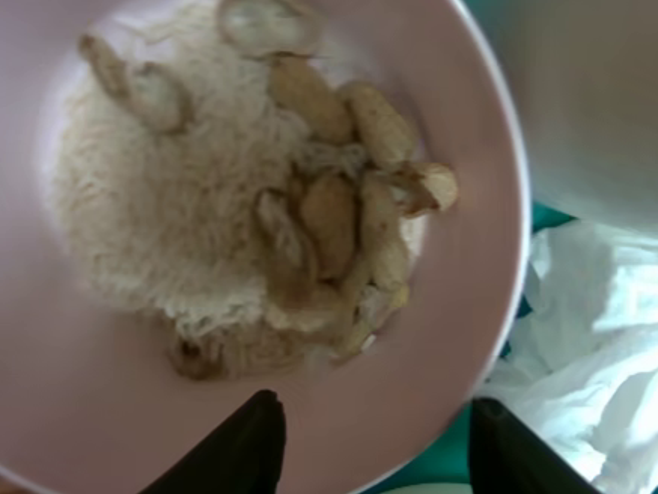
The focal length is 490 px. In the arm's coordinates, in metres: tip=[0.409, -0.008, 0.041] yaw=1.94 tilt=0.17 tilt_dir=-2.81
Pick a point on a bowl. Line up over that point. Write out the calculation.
Bowl: at (36, 377)
Spot straight below the gripper: (373, 366)
Offset right in the image ≈ -0.074 m
Offset up in the image ≈ 0.000 m
Image right, in the arm's axes = (cos(yaw), sin(yaw)) = (cos(1.94), sin(1.94)) = (-0.361, 0.933)
Image up, in the arm's axes = (-sin(yaw), cos(yaw)) = (-0.933, -0.361)
Move = offset right × image right + offset up × image up = -0.074 × (-0.361, 0.933) + 0.000 × (-0.933, -0.361) = (0.027, -0.069) m
Goal = tip + move = (0.409, -0.008) + (0.027, -0.069) = (0.436, -0.077) m
Distance to move = √(0.027² + (-0.069)²) = 0.074 m
Lined up to begin with (within 0.02 m)? 0.074 ≥ 0.02, so no
